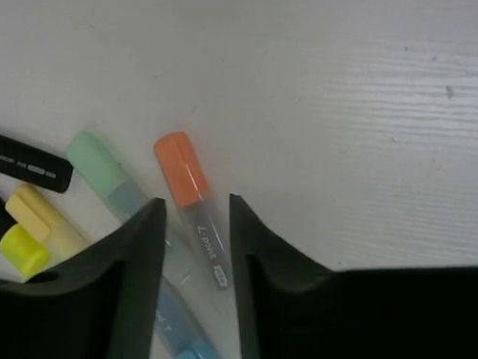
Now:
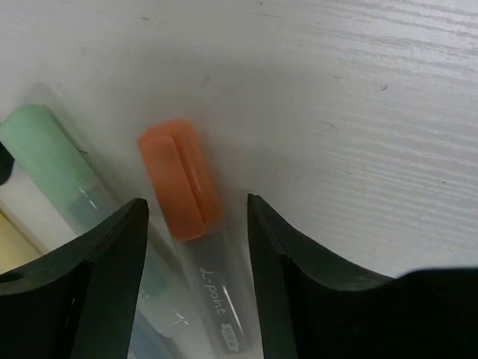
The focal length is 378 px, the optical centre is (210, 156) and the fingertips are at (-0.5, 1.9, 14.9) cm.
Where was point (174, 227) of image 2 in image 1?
[178, 198]
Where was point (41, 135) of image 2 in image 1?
[92, 151]
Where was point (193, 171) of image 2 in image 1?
[189, 162]
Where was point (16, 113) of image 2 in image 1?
[77, 138]
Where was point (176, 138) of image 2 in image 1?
[177, 142]
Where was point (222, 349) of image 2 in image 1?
[215, 285]
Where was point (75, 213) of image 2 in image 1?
[114, 201]
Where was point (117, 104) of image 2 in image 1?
[140, 129]
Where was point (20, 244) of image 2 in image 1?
[73, 235]
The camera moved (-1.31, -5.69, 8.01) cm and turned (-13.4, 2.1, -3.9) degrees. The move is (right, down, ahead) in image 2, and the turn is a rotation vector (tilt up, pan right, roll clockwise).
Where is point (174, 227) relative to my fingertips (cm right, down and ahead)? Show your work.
In image 1: (178, 198)
Lens distortion: small
Corrected for the turn = (178, 198) rotated by (13.4, -2.1, 3.9) degrees = (164, 106)
Shift in y = 106 - 227 = -121 px
Pixels from centre = 106 - 156 = -50 px
Depth = (focal length × move down - pixels from centre × move ahead) / shift = (378 × (-5.69) - (-50) × 8.01) / (-121) = (-2150.82 - (-400.5)) / (-121) = -1750.32 / (-121) = 14.5 cm
Right of the camera = (x - centre x) × depth / focal length = (174 - 210) × 14.5 / 378 = -1.4 cm
Down from the camera = (y - centre y) × depth / focal length = (227 - 156) × 14.5 / 378 = 2.7 cm
Offset = (right, down, depth) - fingertips = (-1.4, 2.7, 14.5) - (-0.5, 1.9, 14.9) = (-0.9, 0.8, -0.4) cm
Between the fingers? yes
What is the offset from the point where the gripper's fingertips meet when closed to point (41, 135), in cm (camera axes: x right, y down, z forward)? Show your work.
In image 1: (92, 151)
Lens distortion: small
Corrected for the turn = (92, 151) rotated by (13.4, -2.1, 3.9) degrees = (76, 51)
Shift in y = 51 - 135 = -84 px
Pixels from centre = 51 - 156 = -105 px
Depth = (focal length × move down - pixels from centre × move ahead) / shift = (378 × (-5.69) - (-105) × 8.01) / (-84) = (-2150.82 - (-841.05)) / (-84) = -1309.77 / (-84) = 15.6 cm
Right of the camera = (x - centre x) × depth / focal length = (41 - 210) × 15.6 / 378 = -7.0 cm
Down from the camera = (y - centre y) × depth / focal length = (135 - 156) × 15.6 / 378 = -0.9 cm
Offset = (right, down, depth) - fingertips = (-7.0, -0.9, 15.6) - (-0.5, 1.9, 14.9) = (-6.5, -2.8, 0.7) cm
Between the fingers? no
